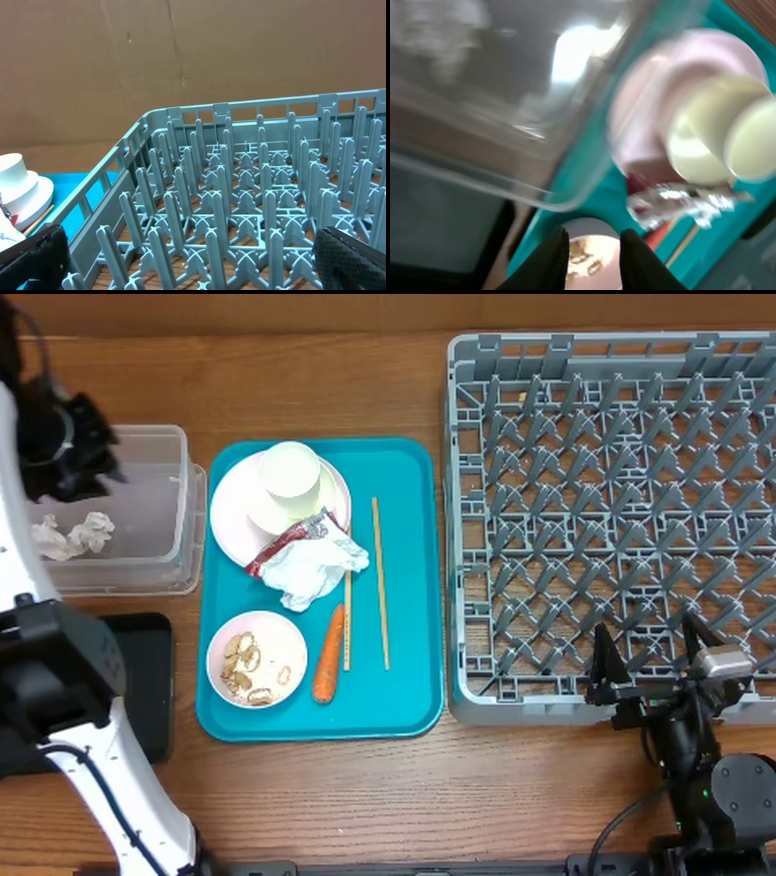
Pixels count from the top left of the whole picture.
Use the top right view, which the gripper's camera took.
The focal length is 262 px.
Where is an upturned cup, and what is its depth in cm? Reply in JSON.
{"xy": [763, 137], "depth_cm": 21.9}
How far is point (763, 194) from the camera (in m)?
0.380
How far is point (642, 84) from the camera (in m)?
0.261
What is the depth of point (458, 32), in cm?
21.7
